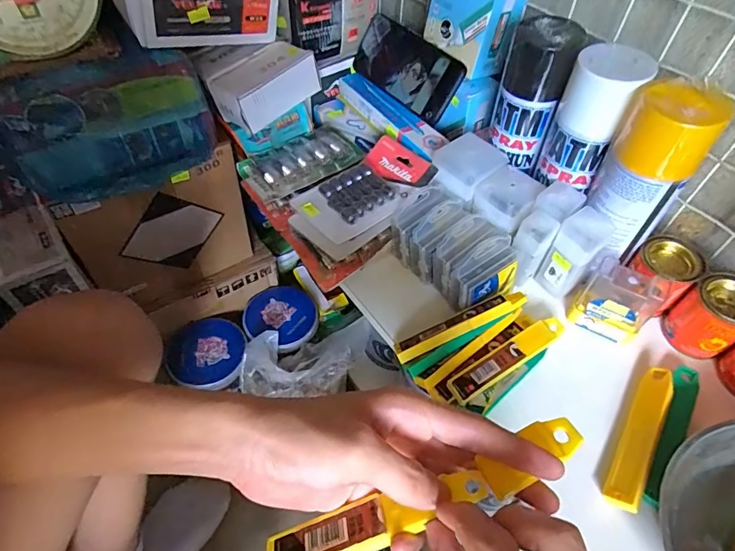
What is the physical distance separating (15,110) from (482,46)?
0.474 meters

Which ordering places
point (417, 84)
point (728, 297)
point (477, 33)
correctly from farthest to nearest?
point (417, 84)
point (477, 33)
point (728, 297)

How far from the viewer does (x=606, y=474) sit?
0.364 metres

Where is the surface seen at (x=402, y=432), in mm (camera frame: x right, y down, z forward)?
(19, 84, 238)

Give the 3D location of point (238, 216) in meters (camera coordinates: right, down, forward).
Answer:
(-0.184, -0.084, 0.632)

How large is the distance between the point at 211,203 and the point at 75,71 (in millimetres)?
199

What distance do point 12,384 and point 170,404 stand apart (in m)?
0.098

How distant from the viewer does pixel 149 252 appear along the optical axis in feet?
1.887

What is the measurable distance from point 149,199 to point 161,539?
445 millimetres

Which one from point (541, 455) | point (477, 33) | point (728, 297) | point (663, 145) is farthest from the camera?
point (477, 33)

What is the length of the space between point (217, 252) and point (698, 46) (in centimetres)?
59.8

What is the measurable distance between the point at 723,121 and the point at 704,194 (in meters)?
0.153

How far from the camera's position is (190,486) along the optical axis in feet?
2.249

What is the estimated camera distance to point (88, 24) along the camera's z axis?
0.439 m

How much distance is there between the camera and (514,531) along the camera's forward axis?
0.627 feet

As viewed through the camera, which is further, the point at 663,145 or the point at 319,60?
the point at 319,60

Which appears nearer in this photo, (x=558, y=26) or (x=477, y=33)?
(x=558, y=26)

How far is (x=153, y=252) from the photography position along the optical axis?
1.903ft

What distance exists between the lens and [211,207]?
1.934 feet

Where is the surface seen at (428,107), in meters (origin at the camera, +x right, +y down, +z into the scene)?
(0.075, -0.204, 0.541)

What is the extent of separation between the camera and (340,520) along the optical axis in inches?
9.72

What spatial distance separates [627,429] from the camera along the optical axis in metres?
0.381

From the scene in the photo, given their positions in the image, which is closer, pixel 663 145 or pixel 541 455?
pixel 541 455
